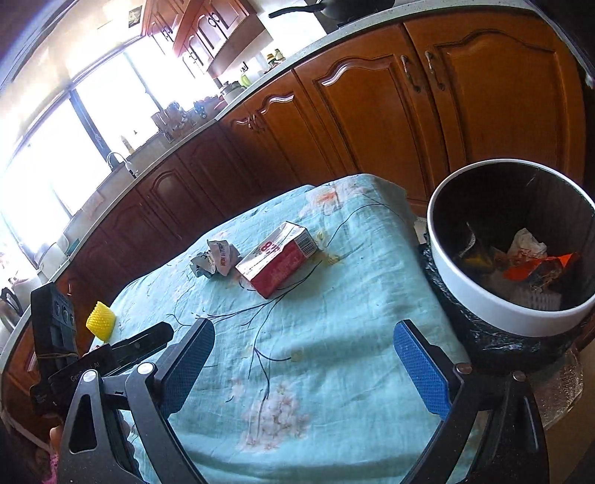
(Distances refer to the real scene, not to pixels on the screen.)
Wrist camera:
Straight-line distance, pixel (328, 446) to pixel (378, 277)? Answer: 0.136 m
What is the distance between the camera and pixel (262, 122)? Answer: 1.004 m
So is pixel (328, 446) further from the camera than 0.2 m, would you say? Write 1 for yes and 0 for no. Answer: 0
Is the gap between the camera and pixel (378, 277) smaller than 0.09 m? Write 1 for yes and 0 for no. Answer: 0
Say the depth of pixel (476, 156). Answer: 0.447 m
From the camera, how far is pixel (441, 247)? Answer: 0.149 m
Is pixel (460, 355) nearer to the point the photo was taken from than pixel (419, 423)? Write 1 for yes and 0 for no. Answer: 0
